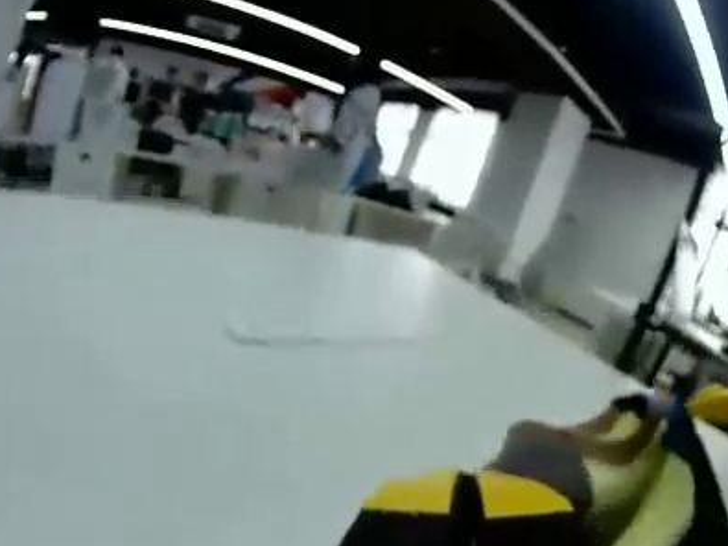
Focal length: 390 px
1. Which is the more distant of the spot at (564,126) and the spot at (422,233)?
spot at (564,126)
2. If you measured from the camera, would the spot at (314,281) or the spot at (559,69) be closer?
spot at (314,281)
3. Distance of the spot at (465,349) from the lens, in meters?
0.59
4. Seen from the camera, which is farther off, the spot at (673,83) or the spot at (362,474)?
spot at (673,83)
5. From the spot at (314,281), how far is the spot at (465,349), in meters?
0.29
6. Measure the straight-line distance from the spot at (673,83) to the spot at (362,474). [meters]
3.98
7. Please compute the straight-line distance between the spot at (422,233) and the spot at (559,69). [meters]
2.38
